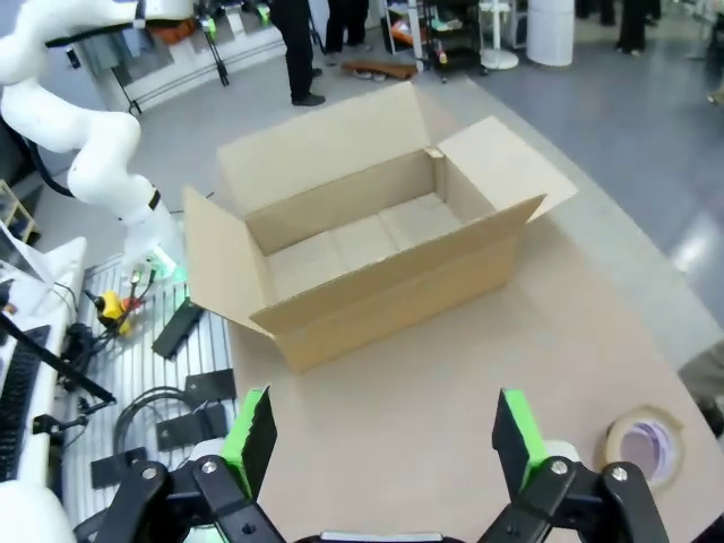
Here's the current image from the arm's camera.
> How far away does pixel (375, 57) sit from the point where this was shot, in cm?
It's 332 cm away.
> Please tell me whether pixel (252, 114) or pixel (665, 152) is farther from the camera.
It's pixel (252, 114).
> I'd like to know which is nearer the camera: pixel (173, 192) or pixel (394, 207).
Pretty sure it's pixel (394, 207).
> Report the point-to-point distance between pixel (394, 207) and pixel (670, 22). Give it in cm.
The distance is about 544 cm.
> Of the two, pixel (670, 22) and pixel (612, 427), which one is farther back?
Pixel (670, 22) sits farther back.
